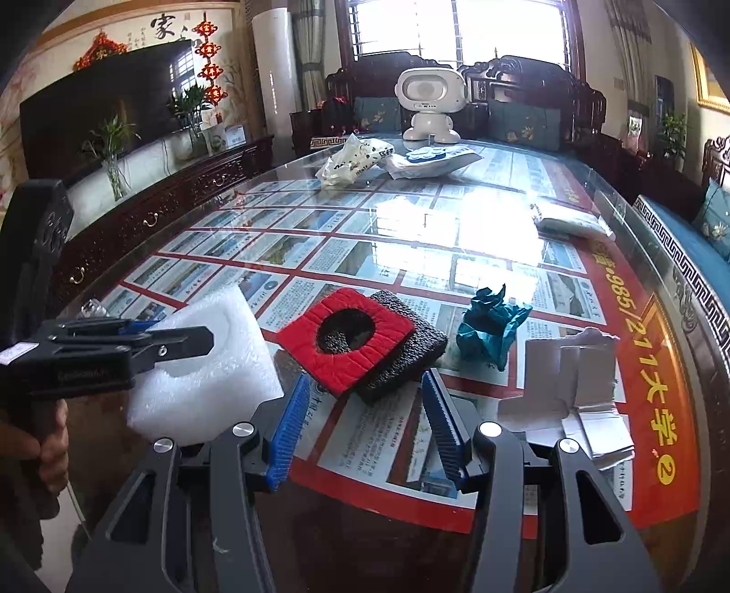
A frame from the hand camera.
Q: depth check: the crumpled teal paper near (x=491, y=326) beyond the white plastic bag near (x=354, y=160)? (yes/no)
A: No.
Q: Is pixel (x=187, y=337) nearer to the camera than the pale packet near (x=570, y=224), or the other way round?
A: pixel (x=187, y=337)
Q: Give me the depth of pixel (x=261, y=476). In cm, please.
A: Close to 6.0 cm.
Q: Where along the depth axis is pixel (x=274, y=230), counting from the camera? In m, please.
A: Approximately 0.362 m.
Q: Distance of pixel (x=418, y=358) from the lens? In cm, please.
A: I'd estimate 16.3 cm.
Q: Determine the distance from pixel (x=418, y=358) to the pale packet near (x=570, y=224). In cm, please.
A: I get 31.7 cm.
